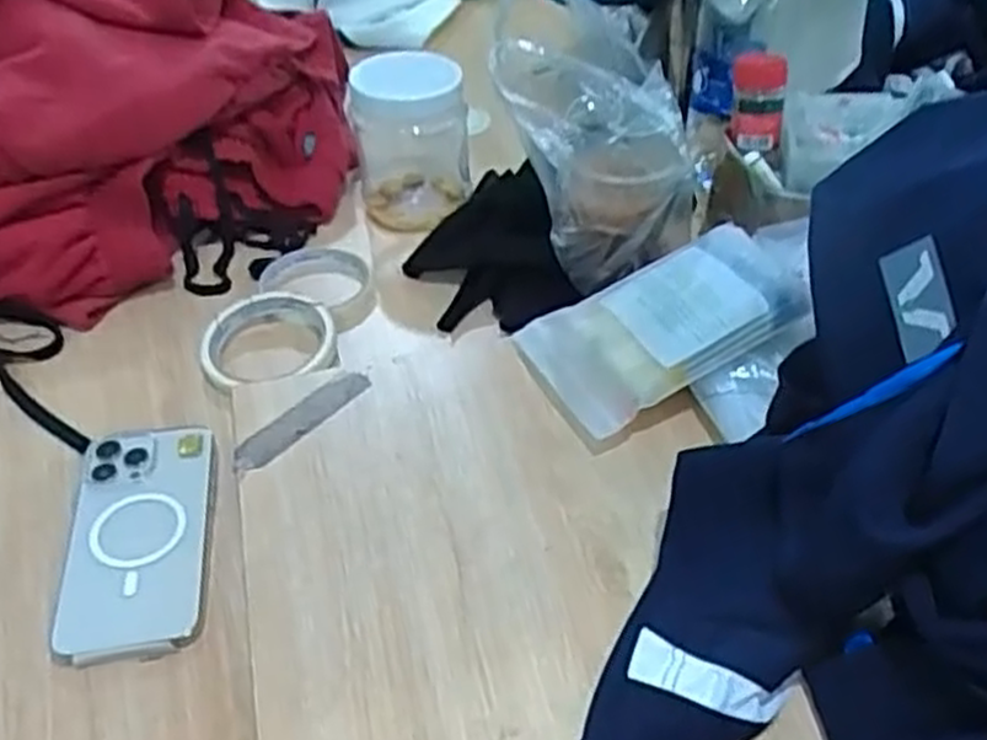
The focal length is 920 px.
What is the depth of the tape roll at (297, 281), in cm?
73.4
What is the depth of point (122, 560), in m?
0.541
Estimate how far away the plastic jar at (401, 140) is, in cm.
78.6
